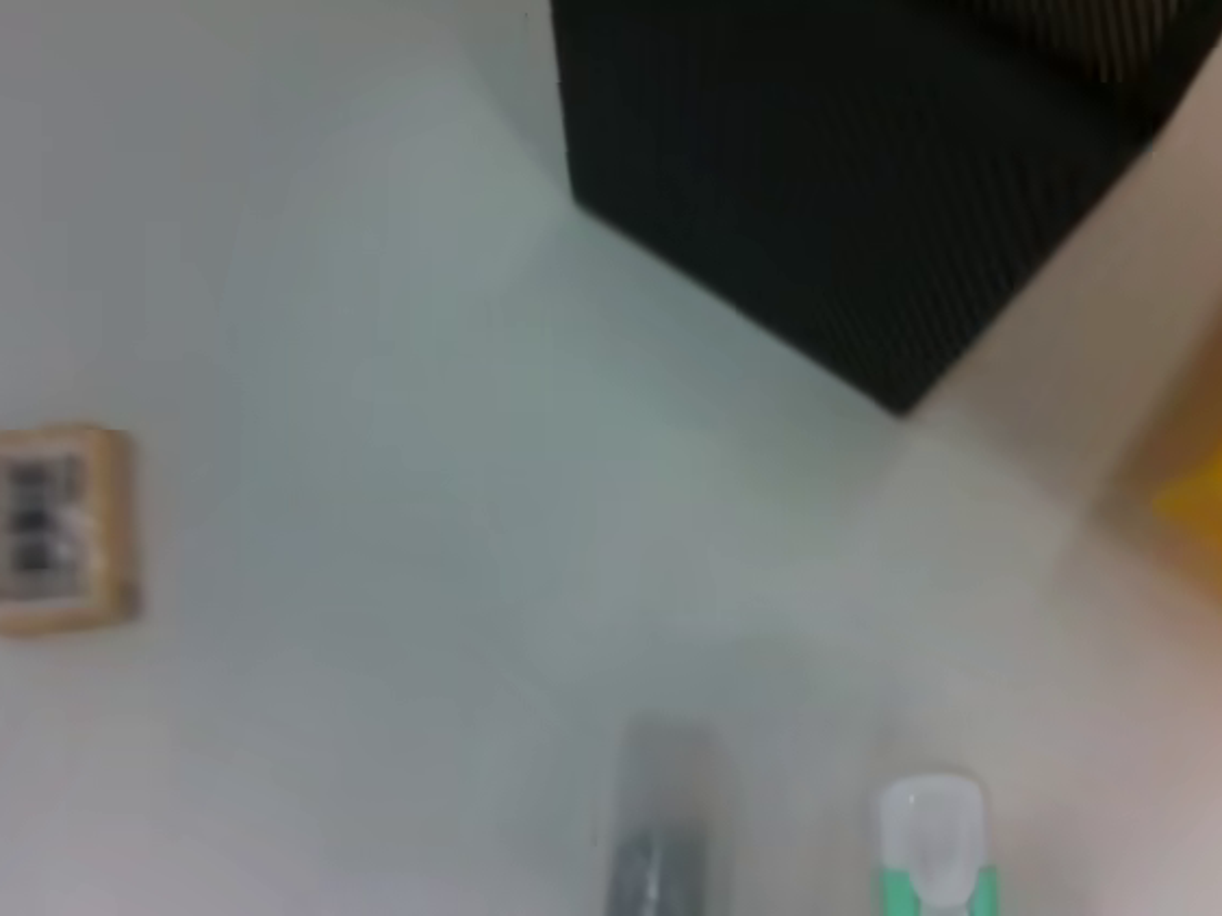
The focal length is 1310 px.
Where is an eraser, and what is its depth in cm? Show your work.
Position in the image: (53, 524)
Opposite edges: (55, 426), (60, 630)
Span in pixels = √((60 - 55)² + (630 - 426)²) = 204 px
Real span ≈ 3.3 cm
Distance = focal length · real span / span in pixels = 1310 · 3.3 / 204 = 21.2 cm
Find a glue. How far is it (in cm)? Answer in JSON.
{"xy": [656, 878], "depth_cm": 20.7}
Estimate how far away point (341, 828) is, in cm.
21.2
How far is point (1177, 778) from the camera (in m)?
0.213
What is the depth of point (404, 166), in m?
0.237
